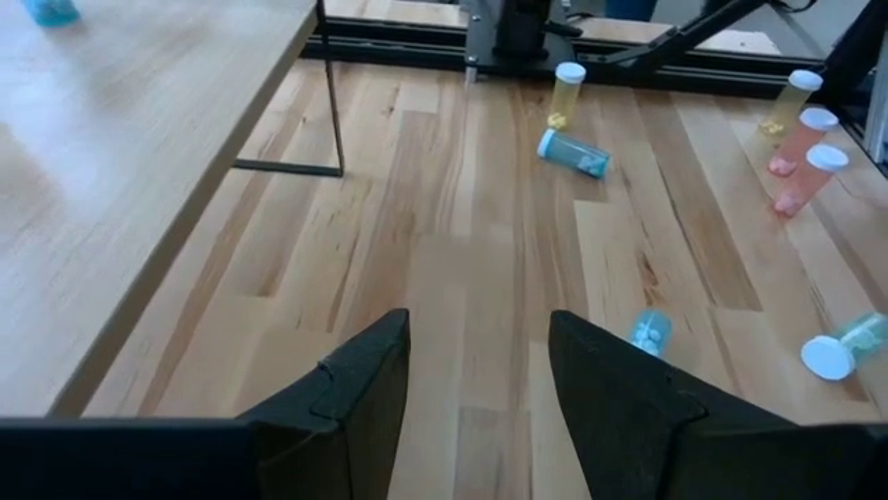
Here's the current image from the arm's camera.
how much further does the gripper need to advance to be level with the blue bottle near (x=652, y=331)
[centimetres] 16.4 centimeters
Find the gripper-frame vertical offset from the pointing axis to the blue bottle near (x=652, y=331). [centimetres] down 9.3 centimeters
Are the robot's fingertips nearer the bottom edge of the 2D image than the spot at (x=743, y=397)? no
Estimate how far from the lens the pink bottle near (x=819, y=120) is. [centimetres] 38.9 centimeters
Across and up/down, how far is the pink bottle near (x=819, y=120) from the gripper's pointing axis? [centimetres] right 31.4 centimeters and up 3.3 centimeters
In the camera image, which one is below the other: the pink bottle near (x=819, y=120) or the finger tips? the finger tips
